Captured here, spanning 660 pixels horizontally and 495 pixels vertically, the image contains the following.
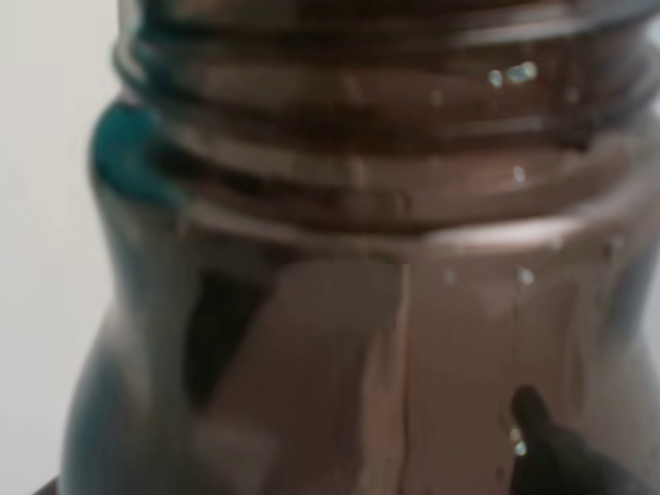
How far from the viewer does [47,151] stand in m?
0.248

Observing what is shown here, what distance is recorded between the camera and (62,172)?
0.258 meters

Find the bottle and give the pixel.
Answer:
[341, 308]

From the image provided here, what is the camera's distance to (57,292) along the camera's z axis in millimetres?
258

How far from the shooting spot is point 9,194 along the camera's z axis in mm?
232

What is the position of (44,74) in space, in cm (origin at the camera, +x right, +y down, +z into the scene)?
(-11.0, -6.7, 24.4)

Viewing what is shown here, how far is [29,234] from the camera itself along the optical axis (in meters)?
0.242

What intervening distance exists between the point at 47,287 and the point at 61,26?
104mm

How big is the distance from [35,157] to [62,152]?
1.5cm

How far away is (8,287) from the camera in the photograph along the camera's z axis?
0.235 metres

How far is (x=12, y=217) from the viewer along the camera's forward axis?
0.768ft

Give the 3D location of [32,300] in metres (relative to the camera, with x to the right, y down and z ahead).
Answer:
(-0.116, 0.020, 0.247)

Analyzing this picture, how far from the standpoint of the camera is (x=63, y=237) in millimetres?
259

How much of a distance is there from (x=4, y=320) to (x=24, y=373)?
0.025 meters
